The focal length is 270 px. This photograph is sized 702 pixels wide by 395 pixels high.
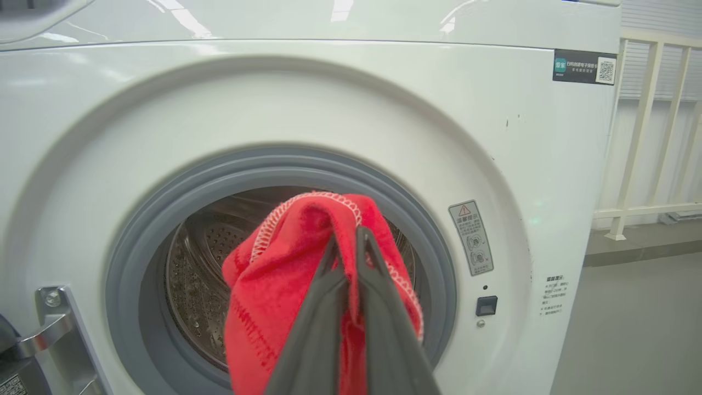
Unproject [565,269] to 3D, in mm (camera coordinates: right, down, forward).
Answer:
(220, 59, 269)

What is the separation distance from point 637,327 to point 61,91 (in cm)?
147.6

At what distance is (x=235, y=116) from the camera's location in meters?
0.204

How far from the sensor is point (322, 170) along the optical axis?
8.85 inches

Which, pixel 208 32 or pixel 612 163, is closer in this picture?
pixel 208 32

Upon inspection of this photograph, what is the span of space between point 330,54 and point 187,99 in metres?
0.112

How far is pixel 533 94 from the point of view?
21.6cm

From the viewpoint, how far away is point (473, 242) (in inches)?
10.49

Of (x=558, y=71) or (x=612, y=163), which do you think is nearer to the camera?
(x=558, y=71)

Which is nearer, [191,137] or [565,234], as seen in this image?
[191,137]

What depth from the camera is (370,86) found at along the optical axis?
0.670 ft

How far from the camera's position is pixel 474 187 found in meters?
0.248

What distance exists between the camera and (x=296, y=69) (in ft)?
0.641

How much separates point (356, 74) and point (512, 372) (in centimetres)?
35.3

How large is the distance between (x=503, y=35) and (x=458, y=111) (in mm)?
67

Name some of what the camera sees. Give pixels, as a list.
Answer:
- metal hinge bracket [50,323]
- red clothes [274,286]

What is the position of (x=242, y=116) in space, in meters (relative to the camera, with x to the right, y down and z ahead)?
(-0.086, -0.075, 0.205)

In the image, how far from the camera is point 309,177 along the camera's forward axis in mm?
223
